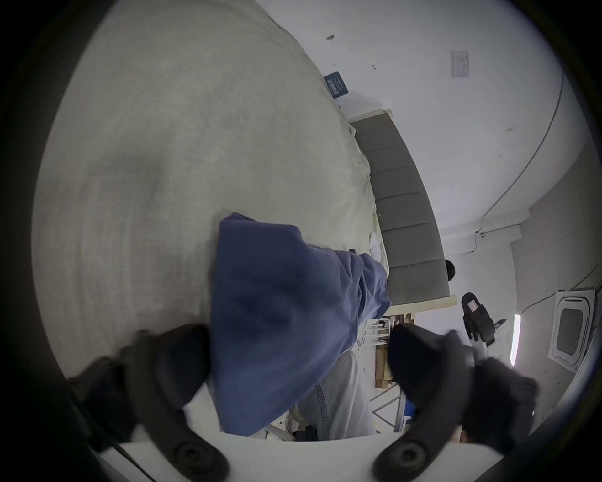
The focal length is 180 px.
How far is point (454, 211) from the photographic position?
8.180 feet

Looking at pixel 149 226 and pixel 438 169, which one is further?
pixel 438 169

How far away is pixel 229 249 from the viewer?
95mm

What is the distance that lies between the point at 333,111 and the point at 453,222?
406.8cm

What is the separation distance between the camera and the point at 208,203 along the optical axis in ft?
0.327

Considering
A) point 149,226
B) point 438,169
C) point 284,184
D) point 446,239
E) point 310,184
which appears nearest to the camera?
point 149,226

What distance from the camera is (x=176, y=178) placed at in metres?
0.081

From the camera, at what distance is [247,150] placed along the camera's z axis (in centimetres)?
13.8

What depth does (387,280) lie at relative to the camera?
68.1 cm

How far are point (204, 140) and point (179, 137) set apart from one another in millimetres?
20

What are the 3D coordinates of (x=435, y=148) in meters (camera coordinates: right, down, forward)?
(1.278, -0.886, 1.219)

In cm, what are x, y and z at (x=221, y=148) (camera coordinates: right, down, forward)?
(-5.9, -6.9, 11.2)

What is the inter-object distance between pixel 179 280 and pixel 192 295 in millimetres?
11

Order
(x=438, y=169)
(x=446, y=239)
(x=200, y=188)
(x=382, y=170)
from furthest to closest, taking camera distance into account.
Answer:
(x=446, y=239)
(x=438, y=169)
(x=382, y=170)
(x=200, y=188)

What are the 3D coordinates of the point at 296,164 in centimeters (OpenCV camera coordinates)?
(-0.6, -10.0, 21.7)

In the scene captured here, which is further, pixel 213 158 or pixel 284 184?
pixel 284 184

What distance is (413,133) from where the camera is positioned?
110.6 cm

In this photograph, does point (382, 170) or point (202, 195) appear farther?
point (382, 170)

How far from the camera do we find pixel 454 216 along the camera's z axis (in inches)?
106.38

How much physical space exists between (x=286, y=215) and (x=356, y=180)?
1.583 feet

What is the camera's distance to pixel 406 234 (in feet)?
2.225

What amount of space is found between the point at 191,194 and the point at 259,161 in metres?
0.082

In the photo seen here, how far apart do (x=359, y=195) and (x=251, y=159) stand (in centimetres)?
46.7
